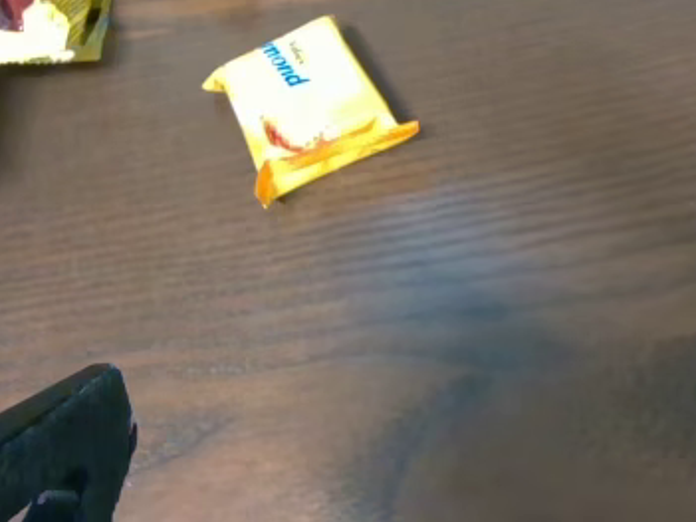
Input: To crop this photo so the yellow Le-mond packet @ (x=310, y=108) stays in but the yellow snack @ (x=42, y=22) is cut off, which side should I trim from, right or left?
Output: left
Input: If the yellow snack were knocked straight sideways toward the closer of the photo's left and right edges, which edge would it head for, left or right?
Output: left
